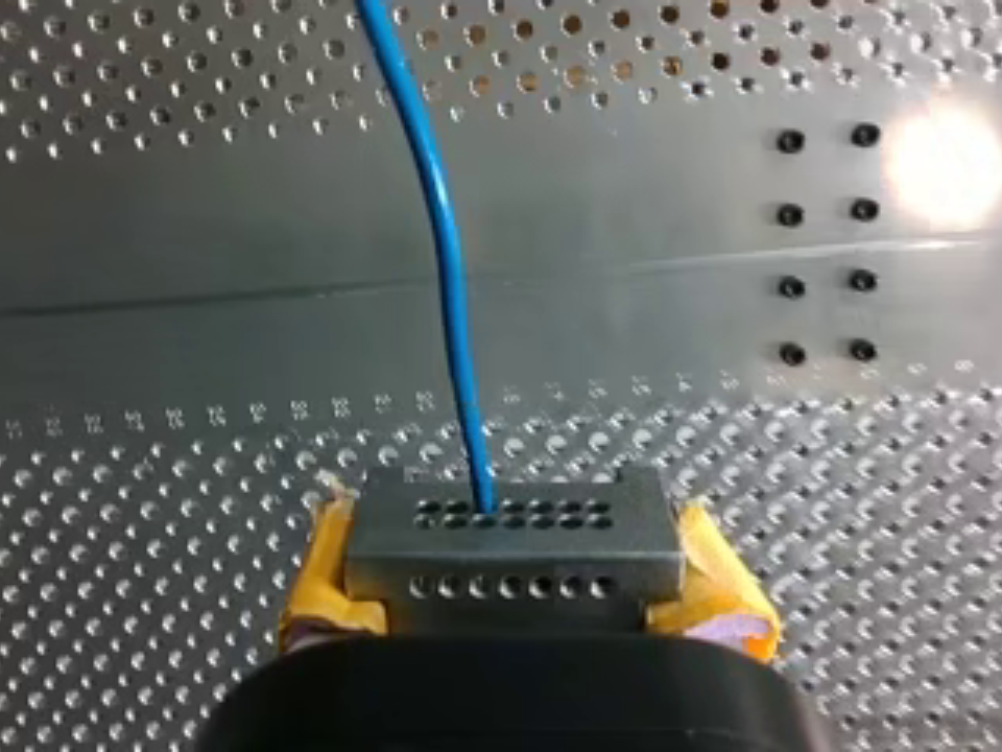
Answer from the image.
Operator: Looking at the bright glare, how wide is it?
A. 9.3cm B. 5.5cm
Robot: B
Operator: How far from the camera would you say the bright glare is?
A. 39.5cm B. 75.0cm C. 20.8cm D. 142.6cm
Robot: A
